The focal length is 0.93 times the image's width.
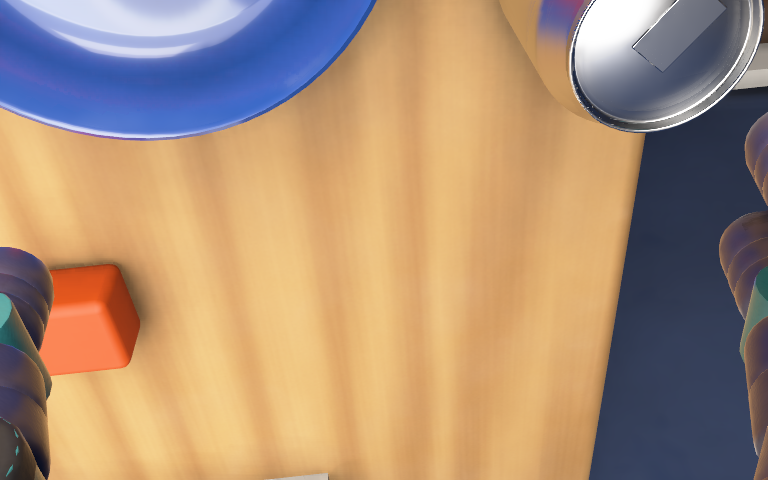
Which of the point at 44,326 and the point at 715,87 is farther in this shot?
the point at 715,87

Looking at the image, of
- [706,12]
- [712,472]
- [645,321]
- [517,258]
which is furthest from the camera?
[645,321]

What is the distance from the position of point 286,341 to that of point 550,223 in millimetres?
155

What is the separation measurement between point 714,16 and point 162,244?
255 millimetres

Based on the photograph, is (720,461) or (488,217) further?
(720,461)

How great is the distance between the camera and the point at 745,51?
0.696 ft

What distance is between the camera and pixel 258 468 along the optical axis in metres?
0.46

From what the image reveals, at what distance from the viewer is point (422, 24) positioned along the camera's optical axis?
29.0 cm

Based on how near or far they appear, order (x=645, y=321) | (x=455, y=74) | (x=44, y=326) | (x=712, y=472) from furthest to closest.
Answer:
(x=645, y=321)
(x=712, y=472)
(x=455, y=74)
(x=44, y=326)

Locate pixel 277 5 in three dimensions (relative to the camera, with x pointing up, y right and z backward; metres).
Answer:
(0.086, -0.039, -0.262)

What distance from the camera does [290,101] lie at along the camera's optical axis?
12.05 inches

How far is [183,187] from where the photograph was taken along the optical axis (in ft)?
1.08

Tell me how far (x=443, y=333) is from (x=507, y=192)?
96mm

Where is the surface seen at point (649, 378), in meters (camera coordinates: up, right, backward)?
(-0.135, 0.258, -0.698)

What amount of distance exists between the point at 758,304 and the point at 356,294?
0.28m

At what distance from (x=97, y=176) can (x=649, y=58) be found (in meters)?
0.24

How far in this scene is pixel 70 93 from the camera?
256 mm

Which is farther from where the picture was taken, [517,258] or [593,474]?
[593,474]

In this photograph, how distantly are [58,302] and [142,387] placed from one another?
9.7 centimetres

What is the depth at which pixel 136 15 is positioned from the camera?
26.5 centimetres

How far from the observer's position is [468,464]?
1.555 ft

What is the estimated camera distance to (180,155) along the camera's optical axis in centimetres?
31.8

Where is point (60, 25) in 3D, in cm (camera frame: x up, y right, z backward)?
(7.8, -11.8, -26.2)
